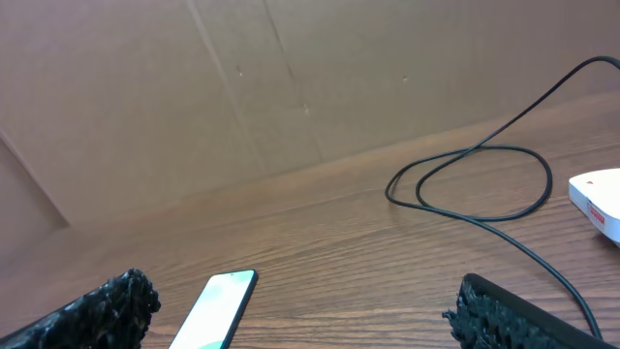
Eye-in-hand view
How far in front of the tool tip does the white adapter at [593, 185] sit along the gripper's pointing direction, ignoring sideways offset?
19.7 centimeters along the approach axis.
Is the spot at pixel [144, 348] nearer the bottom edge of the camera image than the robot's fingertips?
Yes.
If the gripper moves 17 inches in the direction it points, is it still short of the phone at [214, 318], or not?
no
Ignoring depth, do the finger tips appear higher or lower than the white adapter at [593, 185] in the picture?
The finger tips are lower in the picture.
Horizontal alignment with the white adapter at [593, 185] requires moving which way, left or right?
Looks like right.
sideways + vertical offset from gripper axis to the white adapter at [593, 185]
Shift 27.3 centimeters right and 6.4 centimeters down.
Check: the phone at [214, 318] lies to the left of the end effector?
yes
